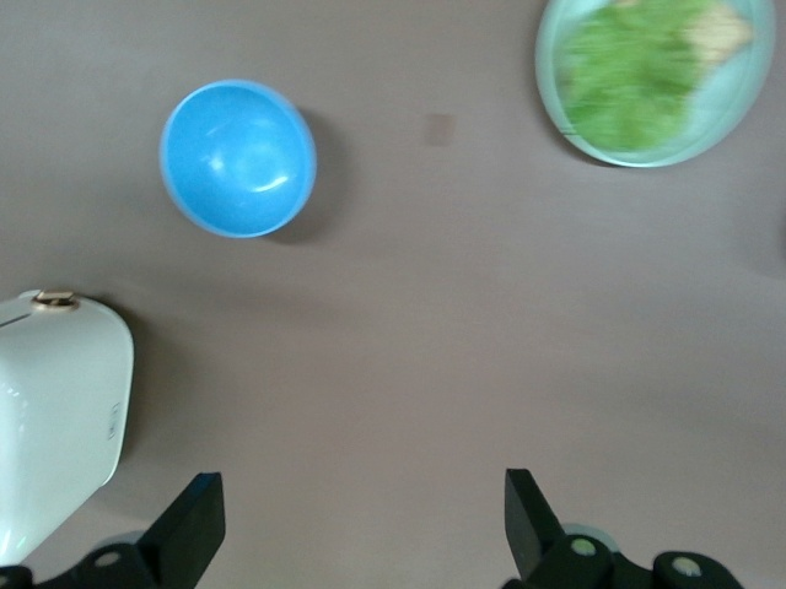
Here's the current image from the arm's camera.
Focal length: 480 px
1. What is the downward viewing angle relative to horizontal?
76°
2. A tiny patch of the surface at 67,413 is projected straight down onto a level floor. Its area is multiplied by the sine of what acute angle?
1°
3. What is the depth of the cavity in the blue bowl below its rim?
1.9 in
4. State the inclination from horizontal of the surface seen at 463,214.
0°
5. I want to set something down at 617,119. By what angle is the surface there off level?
7°
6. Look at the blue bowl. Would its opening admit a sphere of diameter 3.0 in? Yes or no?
yes
